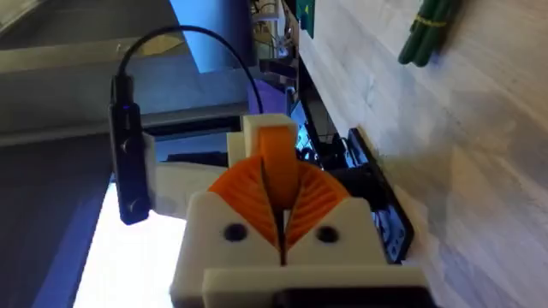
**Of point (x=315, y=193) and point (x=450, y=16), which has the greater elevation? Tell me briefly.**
It's point (x=315, y=193).

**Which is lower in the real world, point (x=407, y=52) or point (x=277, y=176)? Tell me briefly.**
It's point (x=407, y=52).

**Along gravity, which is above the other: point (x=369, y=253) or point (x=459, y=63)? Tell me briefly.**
Point (x=369, y=253) is higher.

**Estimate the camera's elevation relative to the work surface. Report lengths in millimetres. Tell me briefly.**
It's 173 millimeters up.

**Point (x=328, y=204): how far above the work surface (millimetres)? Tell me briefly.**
Its height is 145 millimeters.

